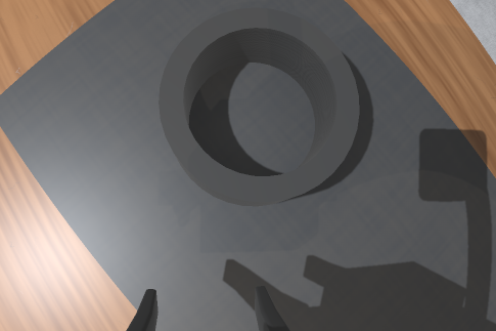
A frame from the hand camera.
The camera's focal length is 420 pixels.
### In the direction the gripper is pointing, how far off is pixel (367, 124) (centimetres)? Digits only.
9.5

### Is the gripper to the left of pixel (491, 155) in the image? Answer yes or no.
Yes.

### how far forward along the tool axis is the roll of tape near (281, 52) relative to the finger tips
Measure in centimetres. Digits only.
8.9

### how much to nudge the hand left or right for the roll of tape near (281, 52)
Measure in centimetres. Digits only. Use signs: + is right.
4.4

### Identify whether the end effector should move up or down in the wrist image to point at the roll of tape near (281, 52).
up

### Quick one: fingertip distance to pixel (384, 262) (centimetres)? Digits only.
12.7

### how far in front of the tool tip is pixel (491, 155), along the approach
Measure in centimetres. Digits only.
8.5

